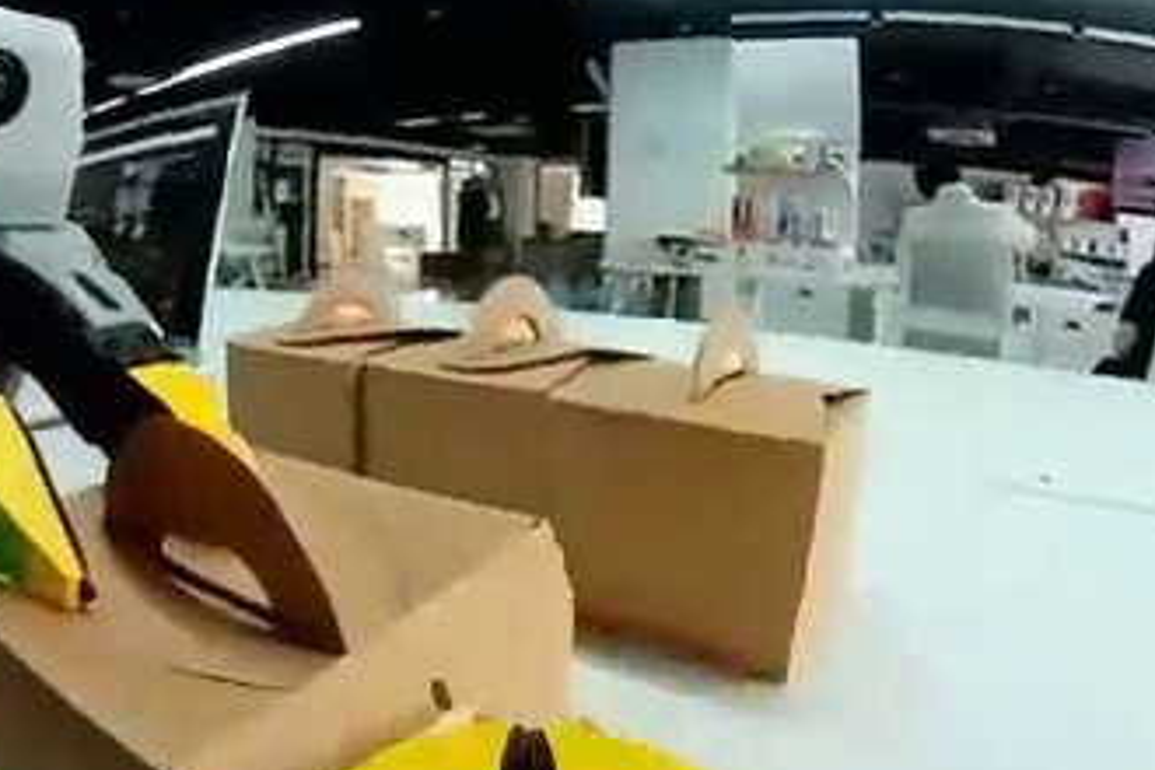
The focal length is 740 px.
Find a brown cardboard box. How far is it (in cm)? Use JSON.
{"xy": [698, 512], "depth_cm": 22.2}
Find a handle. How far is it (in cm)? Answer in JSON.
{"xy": [176, 481], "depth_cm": 12.7}
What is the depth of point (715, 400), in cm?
23.7
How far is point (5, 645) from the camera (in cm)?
8.9
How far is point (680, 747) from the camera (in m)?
0.19
